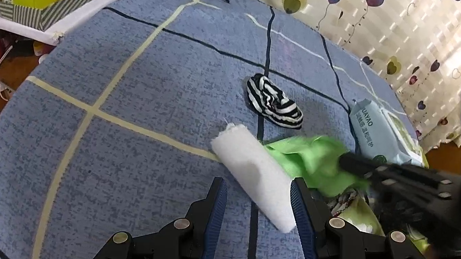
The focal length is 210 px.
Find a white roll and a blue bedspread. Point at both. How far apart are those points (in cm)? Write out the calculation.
White roll: at (257, 171), depth ≈ 16.9 cm
Blue bedspread: at (100, 146), depth ≈ 13.3 cm
Gap across the image ≈ 12.7 cm
Depth gap = 16.9 - 13.3 = 3.6 cm
Straight-line distance = √(gap across the image² + depth gap²) = √(12.7² + 3.6²) = 13.2 cm
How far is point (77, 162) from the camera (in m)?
0.117
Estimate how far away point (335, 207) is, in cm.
17.5
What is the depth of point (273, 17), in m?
0.444
